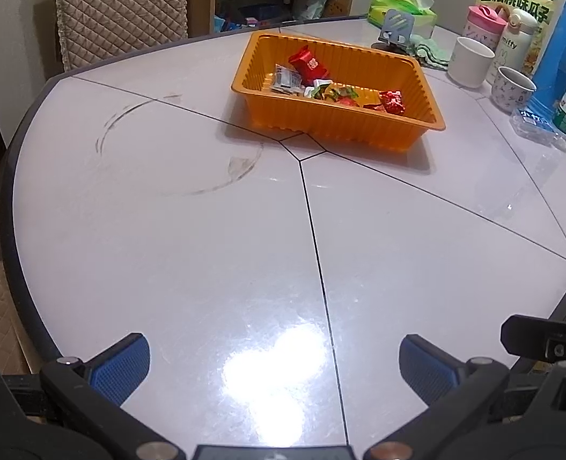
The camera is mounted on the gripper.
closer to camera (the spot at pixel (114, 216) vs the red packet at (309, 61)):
The spot at pixel (114, 216)
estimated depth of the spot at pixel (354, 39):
79 cm
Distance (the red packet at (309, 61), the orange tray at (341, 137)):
16 cm
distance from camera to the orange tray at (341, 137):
52 cm
